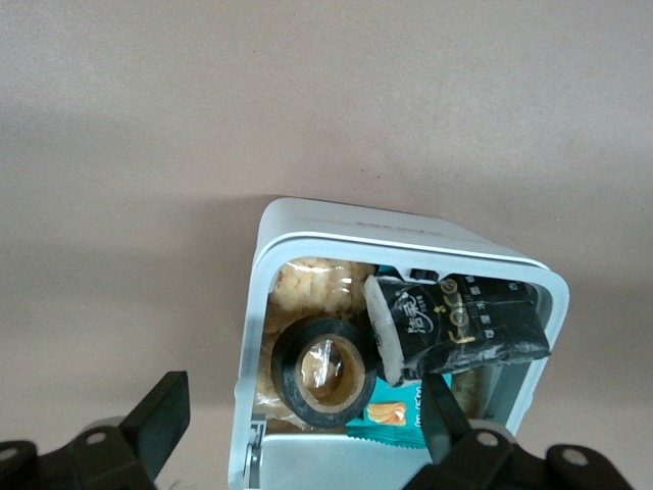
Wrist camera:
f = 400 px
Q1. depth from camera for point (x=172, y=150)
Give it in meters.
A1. About 0.250 m

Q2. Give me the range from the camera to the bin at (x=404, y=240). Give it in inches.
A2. About 6.6 in

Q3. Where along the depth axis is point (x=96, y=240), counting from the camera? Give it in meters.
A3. About 0.259 m

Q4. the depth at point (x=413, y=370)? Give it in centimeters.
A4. About 15.5 cm

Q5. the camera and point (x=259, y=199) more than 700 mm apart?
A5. Nope

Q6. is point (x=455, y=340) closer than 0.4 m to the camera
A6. Yep

